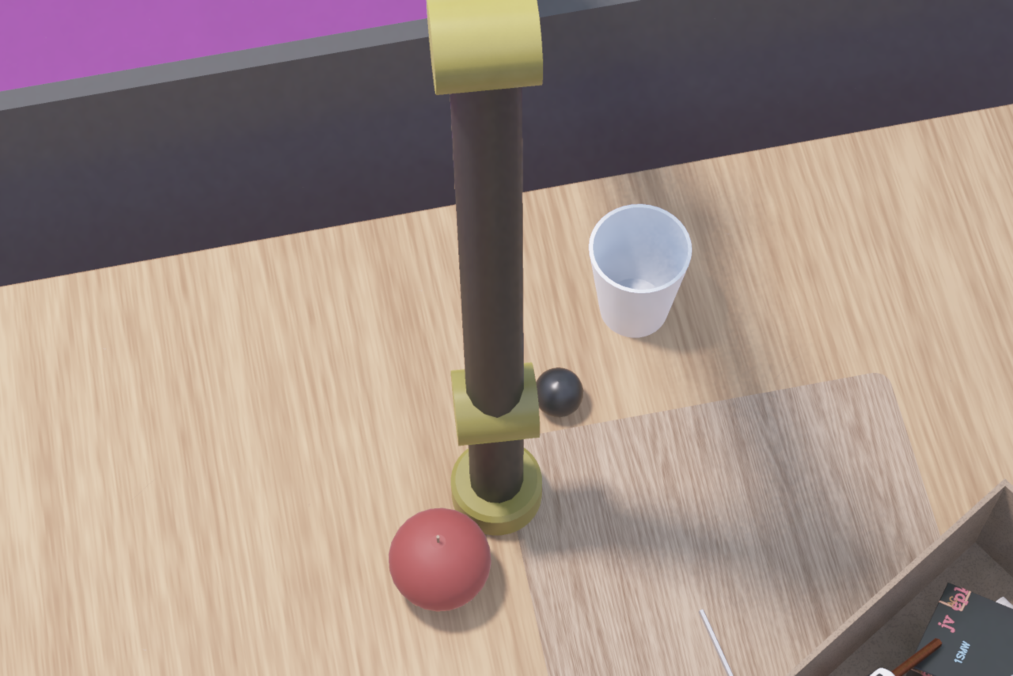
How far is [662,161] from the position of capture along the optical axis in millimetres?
2066

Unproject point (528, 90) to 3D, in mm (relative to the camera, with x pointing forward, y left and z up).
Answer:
(1905, -20, 231)

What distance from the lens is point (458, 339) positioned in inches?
70.47

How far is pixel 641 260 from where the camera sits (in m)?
1.790

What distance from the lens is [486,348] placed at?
145.5 cm

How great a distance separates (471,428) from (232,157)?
488 millimetres

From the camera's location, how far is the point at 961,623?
1588 millimetres

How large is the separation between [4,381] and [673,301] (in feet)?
1.931

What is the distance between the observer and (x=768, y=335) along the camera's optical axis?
179.1 cm

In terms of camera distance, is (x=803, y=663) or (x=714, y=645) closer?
(x=803, y=663)

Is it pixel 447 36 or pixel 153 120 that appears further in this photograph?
pixel 153 120

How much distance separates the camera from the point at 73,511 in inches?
67.51

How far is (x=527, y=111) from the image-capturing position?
1935 millimetres

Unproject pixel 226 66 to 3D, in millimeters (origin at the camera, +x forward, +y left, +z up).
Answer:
(1785, 245, 238)

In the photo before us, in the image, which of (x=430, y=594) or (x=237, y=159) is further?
(x=237, y=159)

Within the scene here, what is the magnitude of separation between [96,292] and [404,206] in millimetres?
357

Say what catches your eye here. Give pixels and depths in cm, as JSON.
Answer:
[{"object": "cup", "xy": [638, 263], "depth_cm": 179.6}]

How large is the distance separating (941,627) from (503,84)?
25.16 inches
